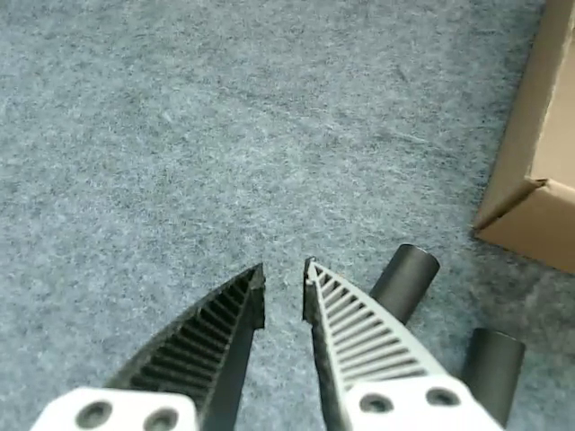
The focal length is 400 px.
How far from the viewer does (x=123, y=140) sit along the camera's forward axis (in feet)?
0.674

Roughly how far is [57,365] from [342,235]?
0.131 metres

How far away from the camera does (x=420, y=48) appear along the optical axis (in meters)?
0.212

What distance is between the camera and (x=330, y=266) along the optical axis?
0.174 meters

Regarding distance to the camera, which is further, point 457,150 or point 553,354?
point 457,150

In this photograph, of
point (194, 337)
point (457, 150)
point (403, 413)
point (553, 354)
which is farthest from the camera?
point (457, 150)

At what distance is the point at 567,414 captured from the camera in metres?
0.147

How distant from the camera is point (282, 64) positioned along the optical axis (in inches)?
8.47

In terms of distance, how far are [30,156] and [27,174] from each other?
10 millimetres

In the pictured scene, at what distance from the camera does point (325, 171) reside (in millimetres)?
190

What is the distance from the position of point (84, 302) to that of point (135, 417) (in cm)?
12.3

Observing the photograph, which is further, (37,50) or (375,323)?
(37,50)

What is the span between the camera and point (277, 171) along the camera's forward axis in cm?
19.2

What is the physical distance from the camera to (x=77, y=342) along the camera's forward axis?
171mm

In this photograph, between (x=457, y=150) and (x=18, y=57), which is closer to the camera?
(x=457, y=150)

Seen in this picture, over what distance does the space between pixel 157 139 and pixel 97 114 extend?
38 mm

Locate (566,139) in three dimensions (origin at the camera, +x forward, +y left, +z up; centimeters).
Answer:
(18.4, -12.7, 3.4)

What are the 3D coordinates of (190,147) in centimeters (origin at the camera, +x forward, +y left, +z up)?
(20.1, 4.8, 3.4)

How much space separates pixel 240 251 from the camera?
0.179 m

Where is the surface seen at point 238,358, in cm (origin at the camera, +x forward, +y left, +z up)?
(10.4, 1.2, -3.7)

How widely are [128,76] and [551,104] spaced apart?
0.645 feet

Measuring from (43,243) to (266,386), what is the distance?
12.1cm

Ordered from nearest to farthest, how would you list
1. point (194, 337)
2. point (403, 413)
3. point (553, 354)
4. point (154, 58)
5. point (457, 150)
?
point (403, 413), point (194, 337), point (553, 354), point (457, 150), point (154, 58)
